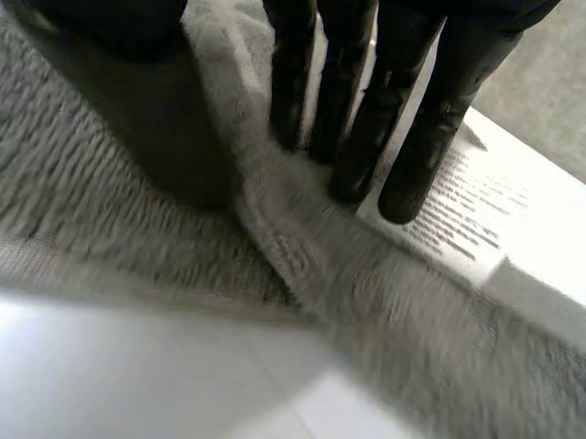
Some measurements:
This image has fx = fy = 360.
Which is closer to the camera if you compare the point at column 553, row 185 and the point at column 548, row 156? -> The point at column 553, row 185
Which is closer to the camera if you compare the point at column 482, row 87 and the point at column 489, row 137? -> The point at column 489, row 137
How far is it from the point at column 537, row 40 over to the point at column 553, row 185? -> 223mm
